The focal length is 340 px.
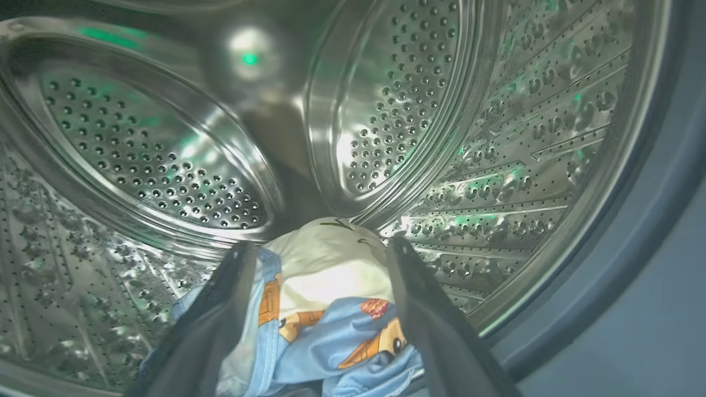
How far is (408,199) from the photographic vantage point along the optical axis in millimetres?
394

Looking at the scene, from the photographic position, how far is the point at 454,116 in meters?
0.35

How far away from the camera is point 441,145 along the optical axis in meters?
0.37

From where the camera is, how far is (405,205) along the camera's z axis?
15.51 inches

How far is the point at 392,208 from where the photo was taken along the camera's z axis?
0.40 metres

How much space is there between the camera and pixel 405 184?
15.55 inches

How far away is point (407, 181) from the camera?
393 millimetres

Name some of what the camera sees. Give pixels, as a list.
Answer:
- light-blue garment (355, 342)
- cream garment (331, 279)
